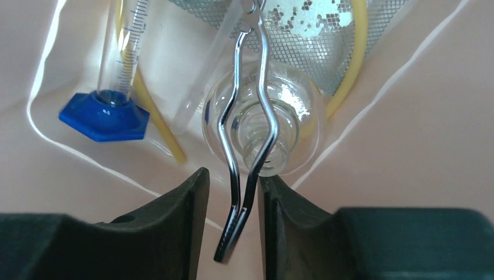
If an object sitting exactly at the photo's centre swapped places with the yellow tube at (357, 58), which way would that object move, right or left?
Answer:
Right
If the wrist camera rolled 180 degrees about its lens axis, on which side of the metal tweezers at (253, 23) would the yellow tube at (357, 58) appear, right or left?
Answer:
Left
